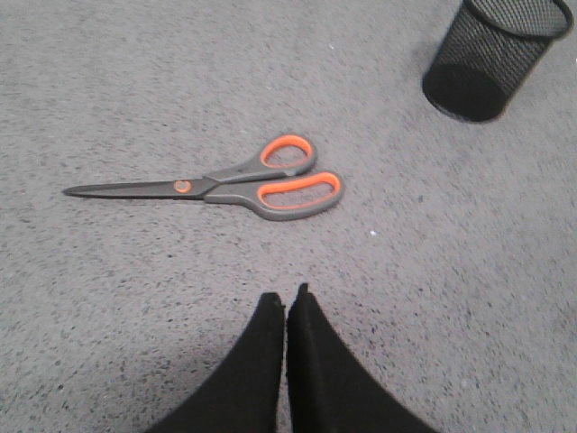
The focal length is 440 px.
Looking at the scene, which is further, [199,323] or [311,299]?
[199,323]

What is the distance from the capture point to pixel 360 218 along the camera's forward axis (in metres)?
0.34

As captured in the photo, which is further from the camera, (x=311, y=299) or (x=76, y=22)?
(x=76, y=22)

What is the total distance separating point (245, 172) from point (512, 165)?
233 mm

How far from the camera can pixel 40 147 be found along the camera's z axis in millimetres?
332

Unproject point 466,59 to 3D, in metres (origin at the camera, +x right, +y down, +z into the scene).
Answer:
(0.145, -0.114, 0.367)

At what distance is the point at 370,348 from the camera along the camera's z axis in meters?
0.28

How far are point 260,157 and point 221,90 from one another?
3.47 inches

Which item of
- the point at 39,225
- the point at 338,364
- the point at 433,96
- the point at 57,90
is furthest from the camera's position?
the point at 433,96

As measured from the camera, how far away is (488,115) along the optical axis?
406 millimetres

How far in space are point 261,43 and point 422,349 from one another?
310 millimetres

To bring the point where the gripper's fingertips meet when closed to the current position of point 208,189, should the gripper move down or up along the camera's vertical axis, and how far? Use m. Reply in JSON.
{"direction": "up", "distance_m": 0.039}

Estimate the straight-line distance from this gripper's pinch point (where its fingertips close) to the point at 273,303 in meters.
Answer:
0.01

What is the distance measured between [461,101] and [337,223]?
170 millimetres

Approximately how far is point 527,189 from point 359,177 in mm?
144

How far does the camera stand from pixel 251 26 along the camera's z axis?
1.467ft

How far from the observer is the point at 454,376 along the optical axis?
27.8 cm

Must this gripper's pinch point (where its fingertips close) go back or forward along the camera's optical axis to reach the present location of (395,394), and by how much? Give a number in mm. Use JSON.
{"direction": "forward", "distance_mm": 151}

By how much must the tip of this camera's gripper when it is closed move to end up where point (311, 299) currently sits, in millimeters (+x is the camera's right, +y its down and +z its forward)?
(6, -9, -9)

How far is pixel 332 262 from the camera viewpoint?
31.1 cm

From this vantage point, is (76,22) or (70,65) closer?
(70,65)

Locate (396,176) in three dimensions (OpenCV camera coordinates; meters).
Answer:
(0.087, -0.018, 0.363)

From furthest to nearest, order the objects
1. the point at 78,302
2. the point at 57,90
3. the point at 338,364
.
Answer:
the point at 57,90 > the point at 78,302 > the point at 338,364

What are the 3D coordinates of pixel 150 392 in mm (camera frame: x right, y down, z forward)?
(-78, 108, 250)

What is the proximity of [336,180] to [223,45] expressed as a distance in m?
0.19

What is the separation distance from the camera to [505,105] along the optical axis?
1.344 ft

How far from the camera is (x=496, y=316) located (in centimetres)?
30.5
